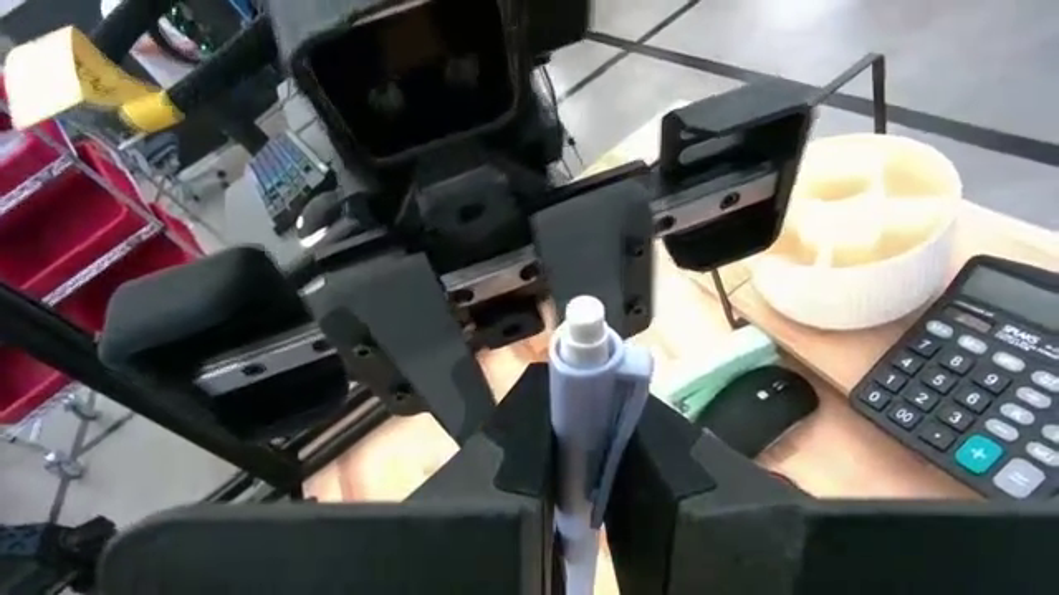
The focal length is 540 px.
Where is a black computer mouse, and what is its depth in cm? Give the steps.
Location: (766, 399)
Endpoints: (735, 380), (779, 436)
Size in pixels = √((779 − 735)² + (436 − 380)²) = 71 px
Real size ≈ 5.9 cm
Distance = focal length × real size ÷ size in pixels = 540 × 5.9 ÷ 71 = 44.9 cm
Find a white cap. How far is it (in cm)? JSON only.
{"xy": [583, 329], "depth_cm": 7.0}
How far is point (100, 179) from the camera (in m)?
2.083
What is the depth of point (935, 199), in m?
0.383
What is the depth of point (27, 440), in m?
2.539
